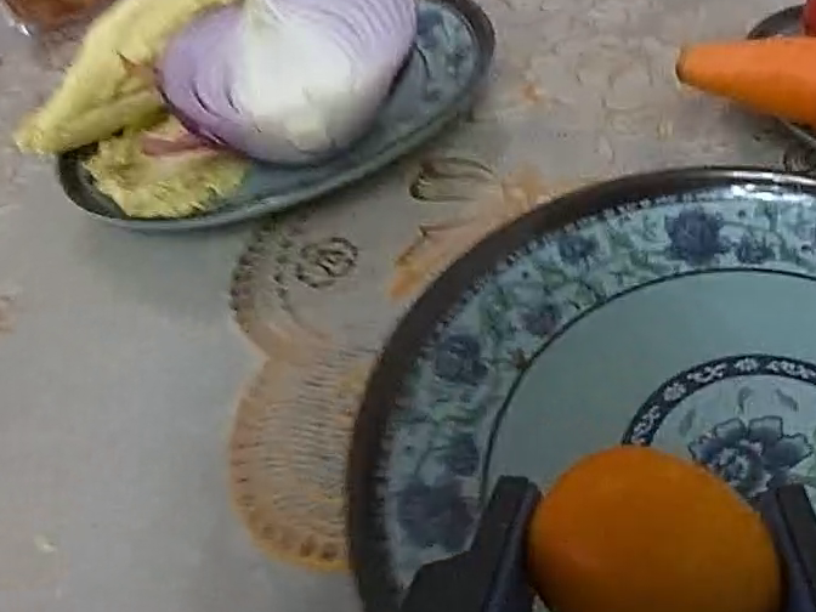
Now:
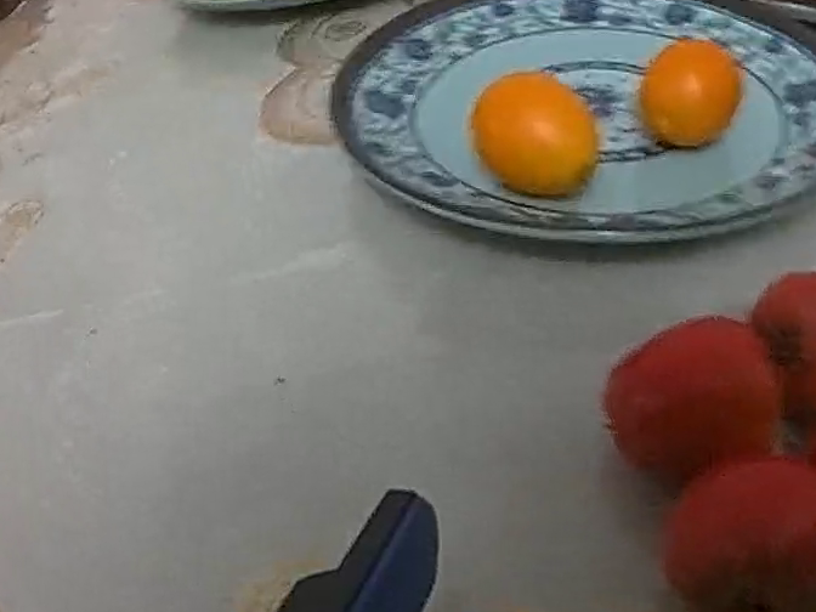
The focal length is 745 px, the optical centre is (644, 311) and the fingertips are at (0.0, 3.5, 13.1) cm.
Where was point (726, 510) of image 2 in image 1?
out of view
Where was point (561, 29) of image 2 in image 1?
[671, 278]
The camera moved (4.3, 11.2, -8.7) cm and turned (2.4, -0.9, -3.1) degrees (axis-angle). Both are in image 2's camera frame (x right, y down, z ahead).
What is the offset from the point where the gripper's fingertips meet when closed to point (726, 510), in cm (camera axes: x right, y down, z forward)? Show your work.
Match in image 1: out of view, so can't triangulate
Estimated depth ≈ 11.4 cm
Right of the camera = (x - centre x) · depth / focal length = (726 - 644) · 11.4 / 745 = 1.3 cm
Down from the camera = (y - centre y) · depth / focal length = (510 - 311) · 11.4 / 745 = 3.0 cm
Offset = (right, down, depth) - fingertips = (1.3, 3.0, 11.4) - (0.0, 3.5, 13.1) = (1.3, -0.5, -1.7) cm
If I closed now, would that point be between the fingertips? yes
